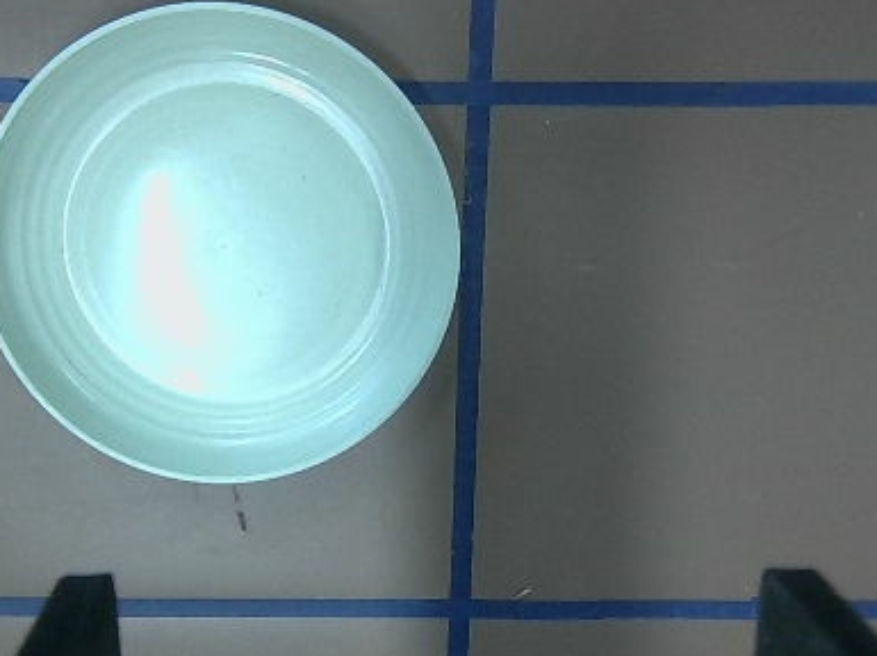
### lateral/vertical alignment correction for the plate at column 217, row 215
A: right: 78 mm / up: 28 mm
B: right: 78 mm / down: 28 mm
C: left: 78 mm / down: 28 mm
D: left: 78 mm / up: 28 mm
D

